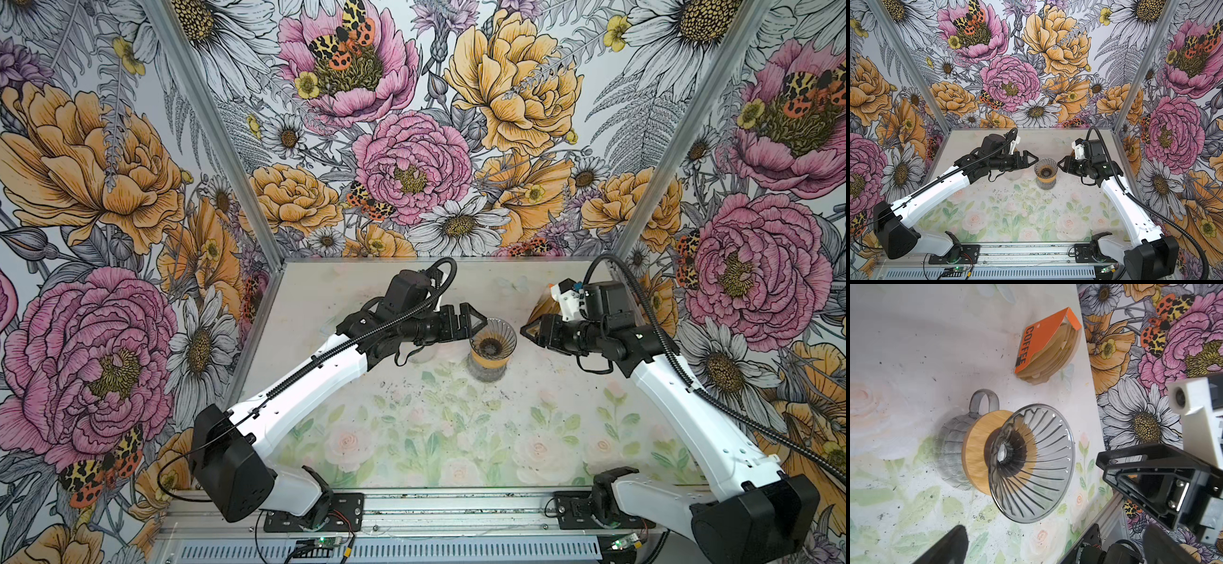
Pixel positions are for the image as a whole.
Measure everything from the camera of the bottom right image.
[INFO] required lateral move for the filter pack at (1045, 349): Left.
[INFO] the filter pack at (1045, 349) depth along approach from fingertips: 13 inches.
